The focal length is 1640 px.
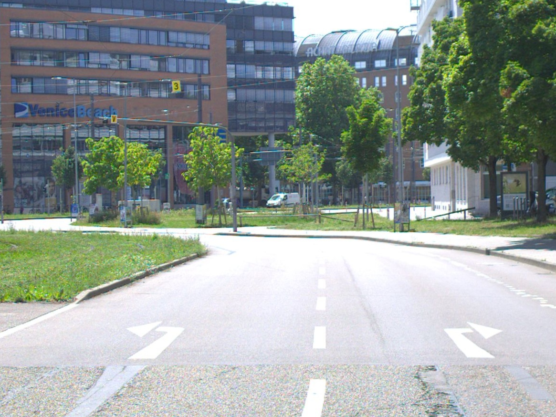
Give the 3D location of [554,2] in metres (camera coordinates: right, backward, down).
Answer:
(7.89, -46.74, -5.83)

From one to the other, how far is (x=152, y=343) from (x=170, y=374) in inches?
123

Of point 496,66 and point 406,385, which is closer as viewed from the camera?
point 406,385

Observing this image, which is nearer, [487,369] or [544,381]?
[544,381]

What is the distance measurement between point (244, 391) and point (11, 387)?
73.2 inches

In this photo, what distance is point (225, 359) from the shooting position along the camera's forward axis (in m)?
14.8

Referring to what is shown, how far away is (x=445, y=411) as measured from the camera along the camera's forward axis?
11299mm

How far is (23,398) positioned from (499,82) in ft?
131

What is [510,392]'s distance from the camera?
12.4 meters

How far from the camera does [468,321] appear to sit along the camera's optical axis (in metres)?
20.4

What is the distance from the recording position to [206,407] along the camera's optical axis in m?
11.5

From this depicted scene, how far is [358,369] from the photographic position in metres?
14.0

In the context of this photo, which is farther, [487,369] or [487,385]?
[487,369]

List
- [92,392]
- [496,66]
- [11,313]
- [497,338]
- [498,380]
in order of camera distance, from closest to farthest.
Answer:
[92,392]
[498,380]
[497,338]
[11,313]
[496,66]

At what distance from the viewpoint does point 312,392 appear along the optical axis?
12.3 meters

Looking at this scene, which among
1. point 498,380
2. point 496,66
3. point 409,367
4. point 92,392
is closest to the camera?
point 92,392

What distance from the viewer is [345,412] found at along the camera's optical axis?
1119cm

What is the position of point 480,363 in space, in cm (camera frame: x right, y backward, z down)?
(181, -1457, 137)

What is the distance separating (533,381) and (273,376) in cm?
210

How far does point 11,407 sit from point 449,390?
3335 mm

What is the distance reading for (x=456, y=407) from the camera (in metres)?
11.5

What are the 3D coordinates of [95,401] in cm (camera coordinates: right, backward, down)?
(-130, -1164, 137)

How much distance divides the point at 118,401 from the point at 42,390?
1064 millimetres
